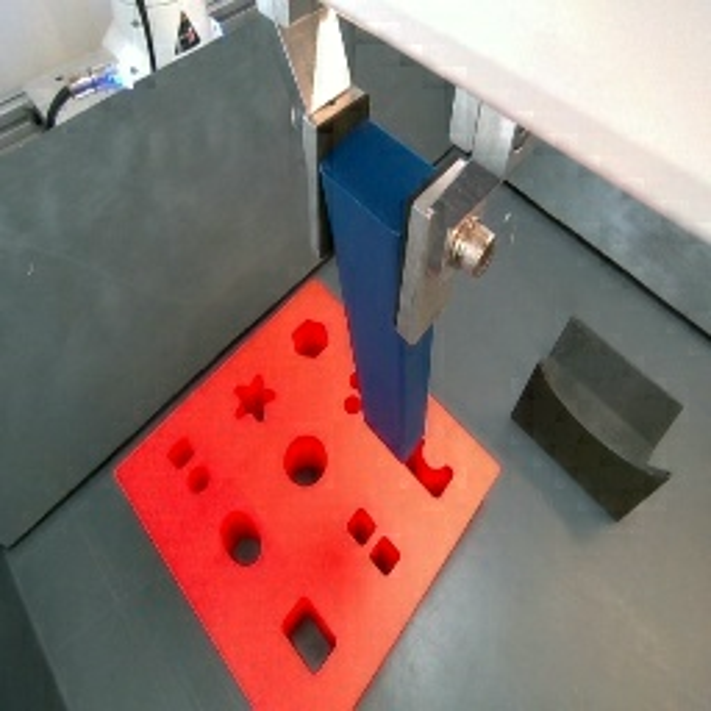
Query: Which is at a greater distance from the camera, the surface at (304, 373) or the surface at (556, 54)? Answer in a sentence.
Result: In terms of distance to the camera, between the surface at (304, 373) and the surface at (556, 54) the larger belongs to the surface at (304, 373).
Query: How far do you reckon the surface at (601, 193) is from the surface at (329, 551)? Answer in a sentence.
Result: The straight-line distance between the surface at (601, 193) and the surface at (329, 551) is 0.464 metres.
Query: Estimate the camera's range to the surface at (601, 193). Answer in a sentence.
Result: From the viewpoint of this photo, the surface at (601, 193) is 0.531 metres away.
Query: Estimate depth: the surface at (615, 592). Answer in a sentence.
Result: The distance between the lens and the surface at (615, 592) is 0.373 metres.
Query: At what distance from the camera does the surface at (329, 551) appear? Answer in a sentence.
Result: From the viewpoint of this photo, the surface at (329, 551) is 0.334 metres away.
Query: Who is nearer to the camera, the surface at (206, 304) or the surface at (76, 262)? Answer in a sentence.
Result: Out of the surface at (206, 304) and the surface at (76, 262), closest to the camera is the surface at (76, 262).
